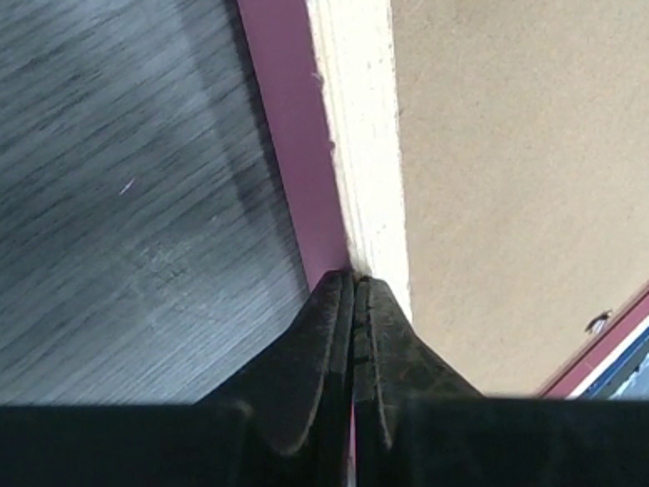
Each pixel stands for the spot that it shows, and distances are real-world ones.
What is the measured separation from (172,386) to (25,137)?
7.4cm

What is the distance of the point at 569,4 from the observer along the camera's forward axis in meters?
0.163

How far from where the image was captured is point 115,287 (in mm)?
132

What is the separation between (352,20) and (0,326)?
0.245 ft

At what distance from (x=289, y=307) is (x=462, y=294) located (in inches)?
2.54

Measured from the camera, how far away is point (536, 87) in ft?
0.575

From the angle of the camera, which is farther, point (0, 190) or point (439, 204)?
point (439, 204)

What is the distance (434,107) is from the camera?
0.503 ft

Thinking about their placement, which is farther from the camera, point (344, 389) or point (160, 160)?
point (160, 160)

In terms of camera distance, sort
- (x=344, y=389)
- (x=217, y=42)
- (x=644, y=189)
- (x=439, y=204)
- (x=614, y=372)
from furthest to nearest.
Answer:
(x=614, y=372), (x=644, y=189), (x=439, y=204), (x=217, y=42), (x=344, y=389)

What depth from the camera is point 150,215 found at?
12.7cm

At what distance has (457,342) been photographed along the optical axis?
0.763 feet

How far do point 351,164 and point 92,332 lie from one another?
5.7 cm

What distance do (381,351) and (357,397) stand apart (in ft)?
0.042

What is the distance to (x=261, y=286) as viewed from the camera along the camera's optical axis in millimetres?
161

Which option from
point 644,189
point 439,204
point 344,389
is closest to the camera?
point 344,389

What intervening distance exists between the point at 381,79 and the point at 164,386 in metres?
0.084

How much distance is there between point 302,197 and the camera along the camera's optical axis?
0.461 feet

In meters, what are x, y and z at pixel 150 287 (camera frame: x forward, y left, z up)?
(0.138, 0.032, -0.008)

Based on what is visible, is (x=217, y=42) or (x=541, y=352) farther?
(x=541, y=352)

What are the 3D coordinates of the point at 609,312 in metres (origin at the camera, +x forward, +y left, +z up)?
(0.335, -0.135, -0.032)

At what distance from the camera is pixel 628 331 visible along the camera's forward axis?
0.358m

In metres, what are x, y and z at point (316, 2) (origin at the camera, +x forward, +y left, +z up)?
(0.099, 0.001, 0.034)
